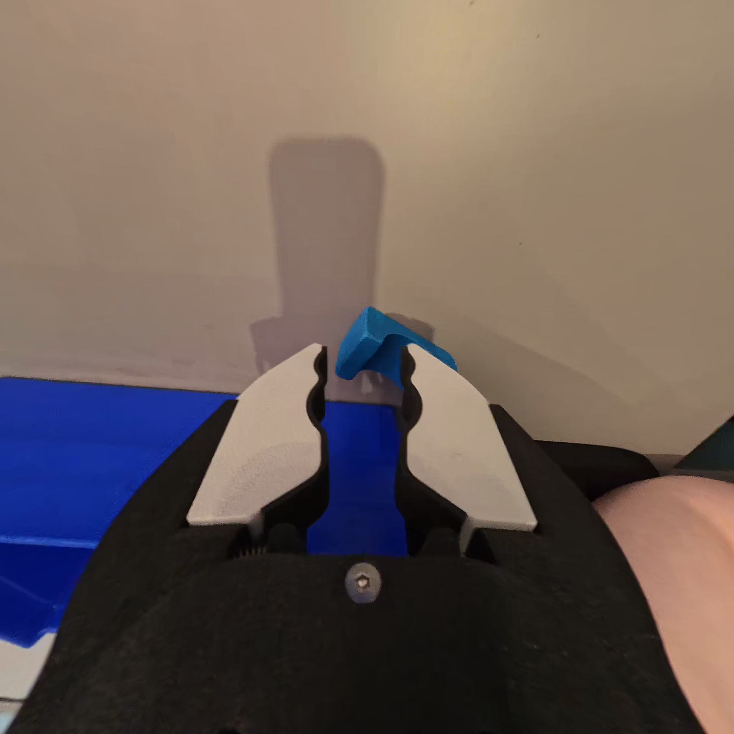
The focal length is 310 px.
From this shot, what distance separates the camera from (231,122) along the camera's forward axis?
0.391 feet

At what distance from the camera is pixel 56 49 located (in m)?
0.108

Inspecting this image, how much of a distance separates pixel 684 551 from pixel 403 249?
22.9cm

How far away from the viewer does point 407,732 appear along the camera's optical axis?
36mm

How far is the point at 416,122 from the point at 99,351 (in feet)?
0.704

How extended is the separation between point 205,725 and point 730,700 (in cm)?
22.4

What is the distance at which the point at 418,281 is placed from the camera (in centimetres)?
15.5

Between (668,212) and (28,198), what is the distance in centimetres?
28.2

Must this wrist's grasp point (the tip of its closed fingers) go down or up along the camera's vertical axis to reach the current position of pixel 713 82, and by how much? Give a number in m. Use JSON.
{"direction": "up", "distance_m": 0.091}

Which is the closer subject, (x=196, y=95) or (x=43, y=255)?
(x=196, y=95)

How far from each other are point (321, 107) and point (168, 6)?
0.055m

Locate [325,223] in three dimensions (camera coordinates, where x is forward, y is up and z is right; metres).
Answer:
(0.140, 0.066, -0.019)

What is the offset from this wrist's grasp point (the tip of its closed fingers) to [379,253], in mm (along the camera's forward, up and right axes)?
(3, 46, 7)

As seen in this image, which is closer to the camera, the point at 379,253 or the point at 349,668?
the point at 349,668

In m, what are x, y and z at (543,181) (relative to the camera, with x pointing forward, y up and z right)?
(0.127, 0.077, 0.073)

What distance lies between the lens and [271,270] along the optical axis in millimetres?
155

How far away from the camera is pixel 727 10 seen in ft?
0.317

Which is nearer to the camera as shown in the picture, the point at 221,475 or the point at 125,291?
the point at 221,475

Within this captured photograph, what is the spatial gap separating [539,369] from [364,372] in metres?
0.106

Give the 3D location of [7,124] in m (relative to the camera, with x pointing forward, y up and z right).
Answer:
(0.122, 0.096, -0.143)

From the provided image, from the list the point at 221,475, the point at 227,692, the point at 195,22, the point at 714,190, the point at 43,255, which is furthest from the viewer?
the point at 43,255

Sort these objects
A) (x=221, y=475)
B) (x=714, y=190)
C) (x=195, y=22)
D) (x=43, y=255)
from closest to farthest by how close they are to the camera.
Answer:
(x=221, y=475), (x=195, y=22), (x=714, y=190), (x=43, y=255)

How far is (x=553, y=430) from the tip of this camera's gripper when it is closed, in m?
0.160

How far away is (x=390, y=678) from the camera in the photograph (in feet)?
0.132

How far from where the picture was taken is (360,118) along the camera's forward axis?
117 millimetres

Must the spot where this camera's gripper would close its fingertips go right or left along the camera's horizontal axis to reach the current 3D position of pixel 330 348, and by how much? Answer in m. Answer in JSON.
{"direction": "left", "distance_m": 0.021}

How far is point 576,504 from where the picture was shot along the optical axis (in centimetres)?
6.6
